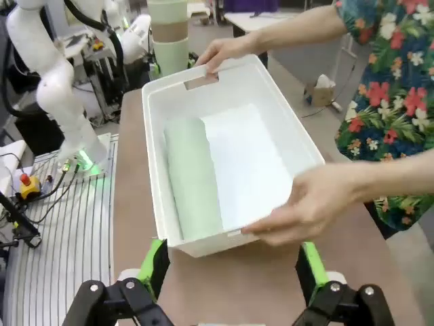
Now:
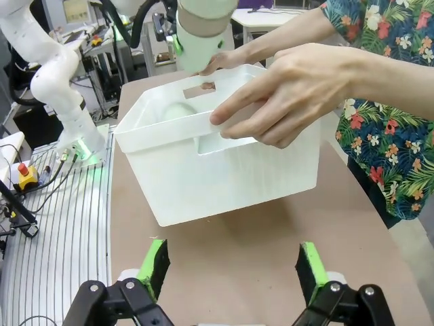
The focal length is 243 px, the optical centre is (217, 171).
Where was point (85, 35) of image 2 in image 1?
[87, 39]
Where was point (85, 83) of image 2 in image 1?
[86, 87]
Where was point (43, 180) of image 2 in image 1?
[45, 190]
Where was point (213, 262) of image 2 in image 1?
[214, 278]
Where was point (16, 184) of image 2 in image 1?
[18, 193]
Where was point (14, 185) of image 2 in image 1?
[16, 193]
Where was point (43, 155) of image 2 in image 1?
[44, 164]
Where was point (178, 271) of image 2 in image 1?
[179, 286]
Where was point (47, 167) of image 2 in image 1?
[49, 176]
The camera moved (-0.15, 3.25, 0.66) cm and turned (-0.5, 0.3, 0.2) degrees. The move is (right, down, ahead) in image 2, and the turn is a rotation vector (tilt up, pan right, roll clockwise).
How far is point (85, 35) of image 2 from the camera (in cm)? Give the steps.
In image 1: (87, 39)
Lens distortion: too large to triangulate
Depth ≈ 224.4 cm
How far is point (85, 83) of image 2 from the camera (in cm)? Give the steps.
In image 1: (86, 87)
Lens distortion: too large to triangulate
Depth ≈ 232.3 cm
